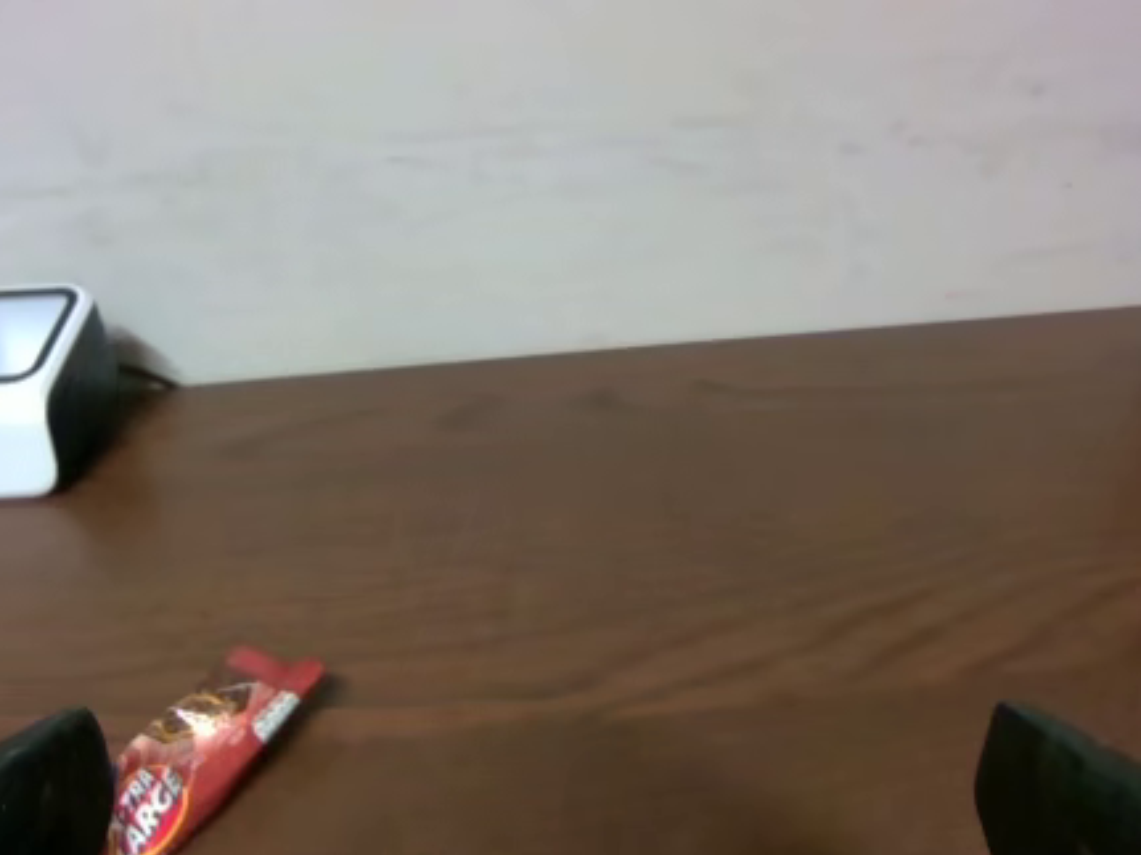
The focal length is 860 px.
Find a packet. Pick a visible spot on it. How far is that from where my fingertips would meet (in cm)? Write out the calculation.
Where the fingertips would meet: pixel (533, 788), depth ≈ 9.5 cm
Packet: pixel (181, 766), depth ≈ 27.9 cm
Ahead = object depth - fingertip depth = 27.9 - 9.5 = 18.4 cm
Right of the fingertips ≈ -11.5 cm
Down from the fingertips ≈ 6.1 cm
Straight-line distance = √(ahead² + right² + down²) = √(18.4² + (-11.5)² + 6.1²) = 22.5 cm
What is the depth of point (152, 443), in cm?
52.7
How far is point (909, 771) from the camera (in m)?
0.291
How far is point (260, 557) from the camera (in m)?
0.420
